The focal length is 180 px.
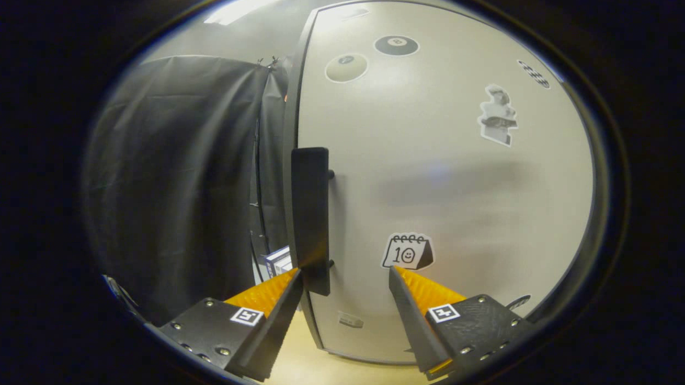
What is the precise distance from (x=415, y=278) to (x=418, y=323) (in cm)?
5.1

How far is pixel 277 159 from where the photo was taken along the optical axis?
2.635 feet

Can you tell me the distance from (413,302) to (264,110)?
0.92 meters

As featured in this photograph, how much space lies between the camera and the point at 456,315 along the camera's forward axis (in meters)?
0.06

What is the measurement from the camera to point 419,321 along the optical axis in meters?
0.06

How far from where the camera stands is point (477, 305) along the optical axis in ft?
0.19

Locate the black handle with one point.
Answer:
(310,216)

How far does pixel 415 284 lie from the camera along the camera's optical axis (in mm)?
104

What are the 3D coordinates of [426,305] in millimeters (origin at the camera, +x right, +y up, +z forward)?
(49, -76, 77)

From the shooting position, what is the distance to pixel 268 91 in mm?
701

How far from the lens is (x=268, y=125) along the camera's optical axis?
0.74 meters

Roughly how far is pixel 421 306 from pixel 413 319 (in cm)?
1.1

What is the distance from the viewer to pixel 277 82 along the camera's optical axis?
2.365 feet

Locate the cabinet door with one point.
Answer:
(447, 177)

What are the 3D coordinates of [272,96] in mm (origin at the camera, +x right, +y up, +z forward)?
(-350, 552, 722)
